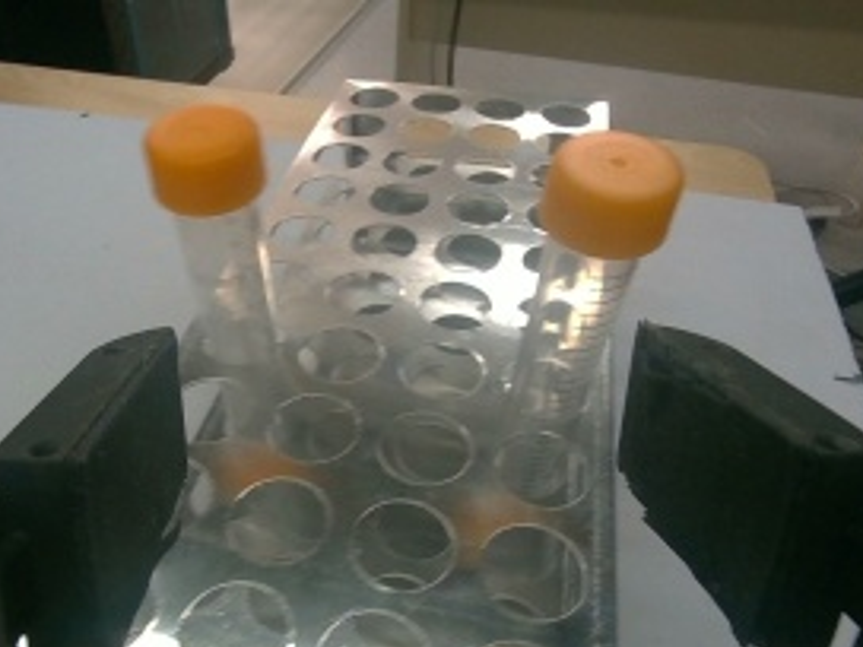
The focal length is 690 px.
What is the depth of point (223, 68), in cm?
197.9
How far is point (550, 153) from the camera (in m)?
0.231
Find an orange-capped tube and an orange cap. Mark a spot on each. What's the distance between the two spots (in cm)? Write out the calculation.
Orange-capped tube: at (613, 176), depth ≈ 10.8 cm
Orange cap: at (204, 144), depth ≈ 12.0 cm
Gap in the image plane ≈ 6.7 cm
Depth gap = 12.0 - 10.8 = 1.2 cm
Straight-line distance = √(gap in the image plane² + depth gap²) = √(6.7² + 1.2²) = 6.8 cm
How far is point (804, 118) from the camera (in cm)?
196.4
